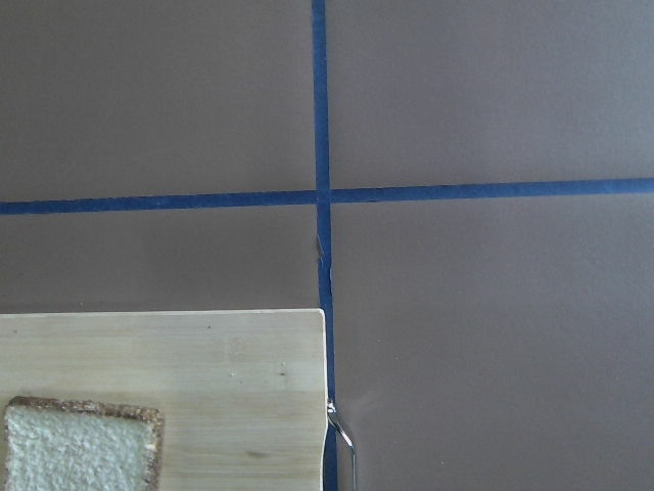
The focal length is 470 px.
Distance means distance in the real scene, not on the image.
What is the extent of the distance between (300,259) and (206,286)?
7.3 centimetres

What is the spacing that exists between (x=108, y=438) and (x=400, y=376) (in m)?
0.21

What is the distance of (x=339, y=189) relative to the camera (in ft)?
1.14

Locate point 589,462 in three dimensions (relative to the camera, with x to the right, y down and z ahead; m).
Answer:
(0.184, 0.154, 0.332)

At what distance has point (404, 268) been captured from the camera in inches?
13.54

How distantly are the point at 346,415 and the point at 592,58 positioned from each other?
1.028 feet

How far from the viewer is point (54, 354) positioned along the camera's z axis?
1.124 feet

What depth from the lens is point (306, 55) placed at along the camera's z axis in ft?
1.16

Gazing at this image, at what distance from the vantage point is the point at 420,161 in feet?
1.13

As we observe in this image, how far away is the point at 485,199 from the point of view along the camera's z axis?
0.34 metres

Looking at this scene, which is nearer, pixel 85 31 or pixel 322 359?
pixel 322 359

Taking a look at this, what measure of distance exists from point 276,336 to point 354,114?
171 mm

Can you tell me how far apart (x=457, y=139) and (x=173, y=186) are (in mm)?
213

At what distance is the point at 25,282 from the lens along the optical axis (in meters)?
0.36

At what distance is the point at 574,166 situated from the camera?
1.113 ft

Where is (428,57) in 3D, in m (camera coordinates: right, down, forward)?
(0.074, -0.137, 0.347)

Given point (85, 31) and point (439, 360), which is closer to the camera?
point (439, 360)

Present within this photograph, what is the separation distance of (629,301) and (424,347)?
0.15 m

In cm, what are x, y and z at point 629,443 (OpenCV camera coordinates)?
(21.3, 14.1, 33.1)

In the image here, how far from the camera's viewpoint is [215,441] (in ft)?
1.09
